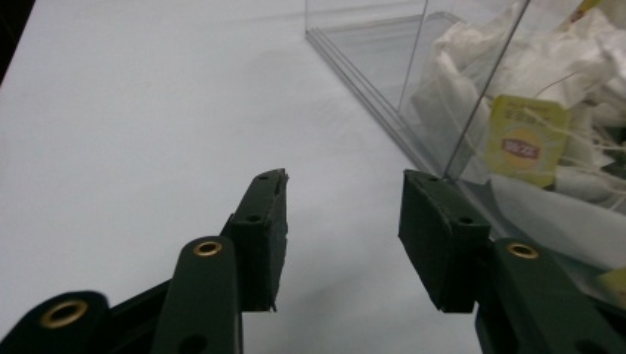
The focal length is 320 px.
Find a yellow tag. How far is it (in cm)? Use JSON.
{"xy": [526, 139], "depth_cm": 11.7}
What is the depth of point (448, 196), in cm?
8.3
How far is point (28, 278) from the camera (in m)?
0.13
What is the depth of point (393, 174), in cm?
17.2
